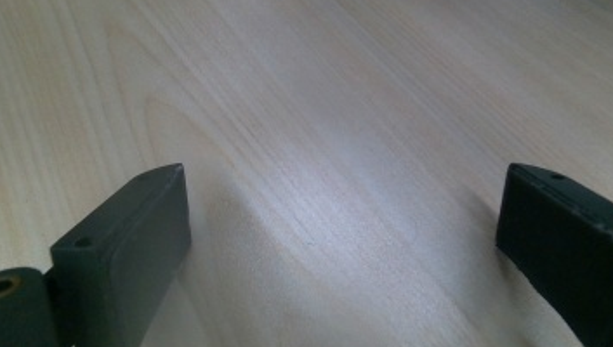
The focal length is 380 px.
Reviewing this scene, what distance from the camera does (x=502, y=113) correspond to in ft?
0.39

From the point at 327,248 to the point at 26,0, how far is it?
0.15 m

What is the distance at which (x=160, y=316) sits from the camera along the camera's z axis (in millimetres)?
95

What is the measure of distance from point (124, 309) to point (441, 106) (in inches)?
4.09

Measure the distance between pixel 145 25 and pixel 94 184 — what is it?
6.6 centimetres

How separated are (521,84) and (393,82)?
4.3cm

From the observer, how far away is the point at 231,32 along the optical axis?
5.43 inches

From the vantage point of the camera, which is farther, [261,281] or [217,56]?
[217,56]

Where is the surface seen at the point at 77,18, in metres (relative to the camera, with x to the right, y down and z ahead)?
(-0.088, -0.060, 0.142)

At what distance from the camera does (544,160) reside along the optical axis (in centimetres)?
11.2

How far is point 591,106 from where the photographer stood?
120mm

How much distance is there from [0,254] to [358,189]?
0.10 metres

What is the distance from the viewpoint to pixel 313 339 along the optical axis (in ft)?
0.30

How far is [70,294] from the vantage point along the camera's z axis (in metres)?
0.06

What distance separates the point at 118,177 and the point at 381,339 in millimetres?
85

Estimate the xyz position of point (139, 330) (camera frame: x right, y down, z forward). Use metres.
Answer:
(-0.030, 0.028, 0.068)

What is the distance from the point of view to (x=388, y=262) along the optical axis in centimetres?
9.9

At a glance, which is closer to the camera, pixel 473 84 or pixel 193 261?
pixel 193 261

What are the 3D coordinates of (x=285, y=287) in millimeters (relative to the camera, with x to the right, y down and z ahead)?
(-5, 29, 97)

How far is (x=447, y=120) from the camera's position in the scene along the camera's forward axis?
0.12m
